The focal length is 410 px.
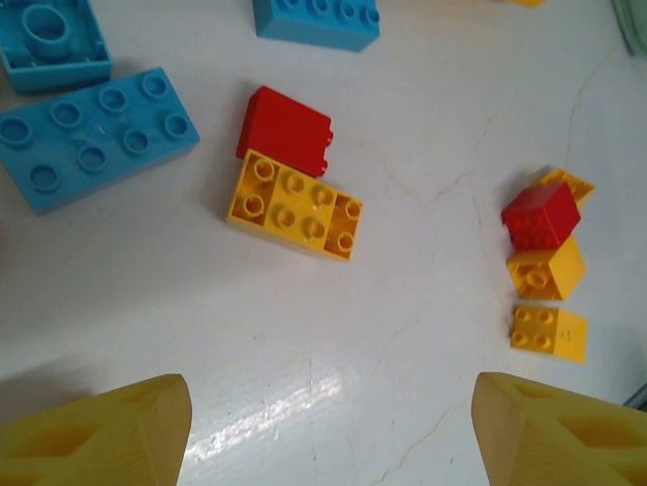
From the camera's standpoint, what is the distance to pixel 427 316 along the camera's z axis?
9.70 inches

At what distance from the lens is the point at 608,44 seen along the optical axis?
39.6cm

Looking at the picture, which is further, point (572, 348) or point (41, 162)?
point (572, 348)

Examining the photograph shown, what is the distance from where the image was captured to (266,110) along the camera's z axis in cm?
18.3

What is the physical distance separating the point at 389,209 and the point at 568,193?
0.14 meters

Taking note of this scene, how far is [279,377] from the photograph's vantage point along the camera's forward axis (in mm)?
194

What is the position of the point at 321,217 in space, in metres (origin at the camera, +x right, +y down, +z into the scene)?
(-0.001, -0.012, 0.190)

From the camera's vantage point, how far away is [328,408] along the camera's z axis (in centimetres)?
20.7

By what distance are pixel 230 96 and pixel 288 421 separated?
15.7 centimetres

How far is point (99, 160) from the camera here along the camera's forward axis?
0.467ft

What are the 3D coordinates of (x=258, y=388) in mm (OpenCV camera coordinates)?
(-30, 67, 188)

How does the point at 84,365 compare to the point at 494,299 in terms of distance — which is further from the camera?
the point at 494,299

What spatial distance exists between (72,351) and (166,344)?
0.03m

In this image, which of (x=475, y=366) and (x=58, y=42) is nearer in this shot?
(x=58, y=42)

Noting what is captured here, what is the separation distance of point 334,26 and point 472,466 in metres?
0.27

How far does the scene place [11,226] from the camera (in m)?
0.14

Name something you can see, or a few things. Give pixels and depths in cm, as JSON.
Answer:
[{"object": "yellow brick", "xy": [295, 206], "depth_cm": 18.3}, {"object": "red brick", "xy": [285, 130], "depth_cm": 18.7}]

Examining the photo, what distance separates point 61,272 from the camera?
151 mm
